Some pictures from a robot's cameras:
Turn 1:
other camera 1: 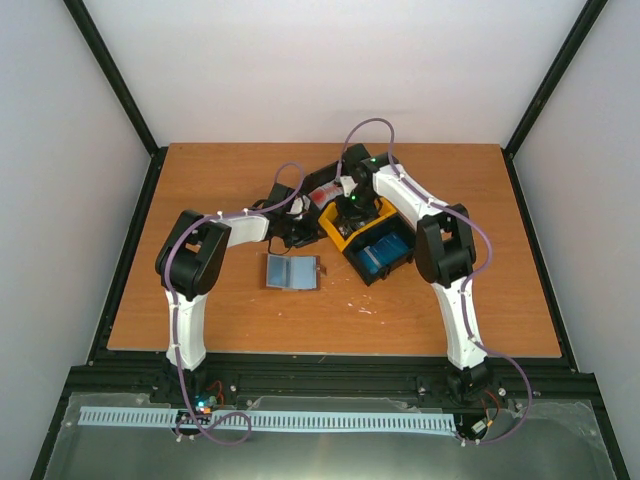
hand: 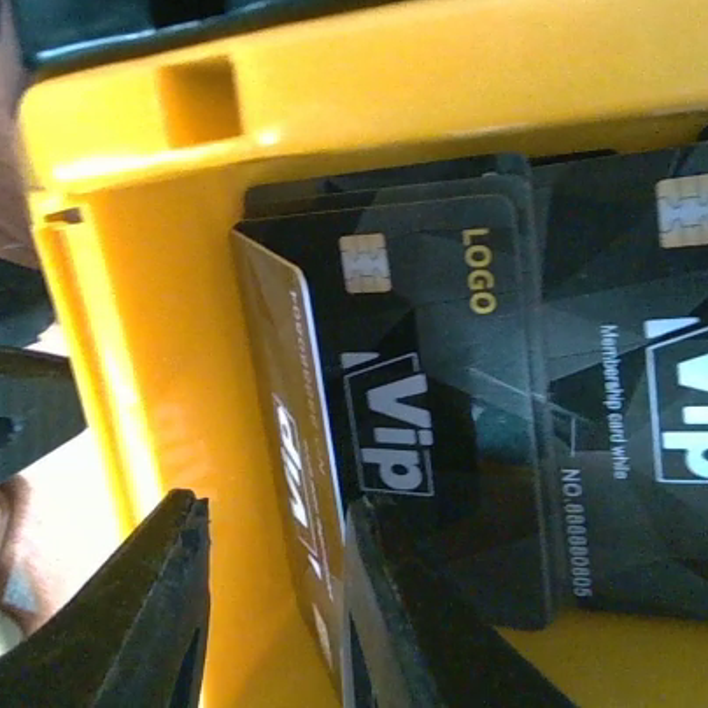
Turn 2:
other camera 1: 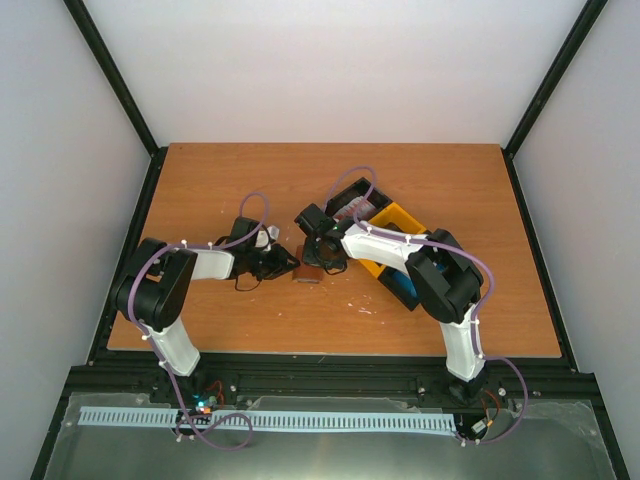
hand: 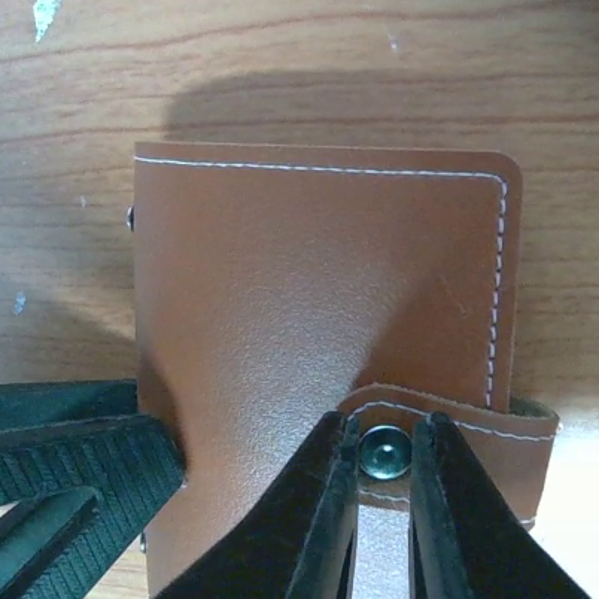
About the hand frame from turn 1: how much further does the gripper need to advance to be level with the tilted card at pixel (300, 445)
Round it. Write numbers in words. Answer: Two centimetres
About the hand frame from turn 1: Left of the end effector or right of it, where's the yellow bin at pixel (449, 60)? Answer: Right
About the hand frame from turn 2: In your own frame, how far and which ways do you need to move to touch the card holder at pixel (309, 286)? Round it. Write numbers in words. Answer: Two centimetres left / two centimetres up / two centimetres forward
